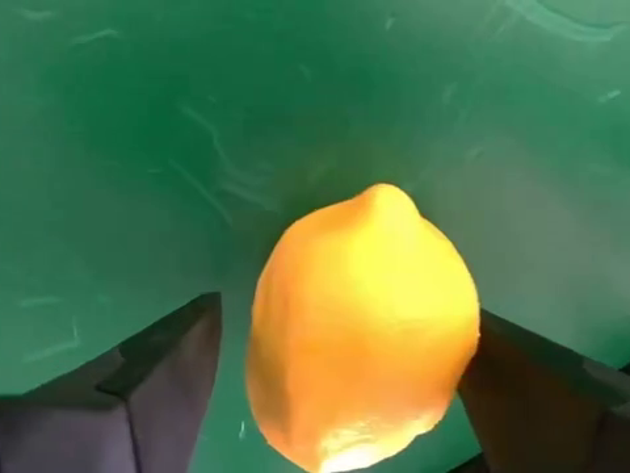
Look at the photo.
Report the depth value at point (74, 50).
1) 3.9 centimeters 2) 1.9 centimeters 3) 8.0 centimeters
3
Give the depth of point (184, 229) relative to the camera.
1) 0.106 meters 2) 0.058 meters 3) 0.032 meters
1
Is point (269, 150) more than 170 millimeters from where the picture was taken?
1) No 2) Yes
1
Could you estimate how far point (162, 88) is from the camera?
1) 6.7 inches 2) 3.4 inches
2
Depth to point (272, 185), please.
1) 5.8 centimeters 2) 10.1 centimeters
2
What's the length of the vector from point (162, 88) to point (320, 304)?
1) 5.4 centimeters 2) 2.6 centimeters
1
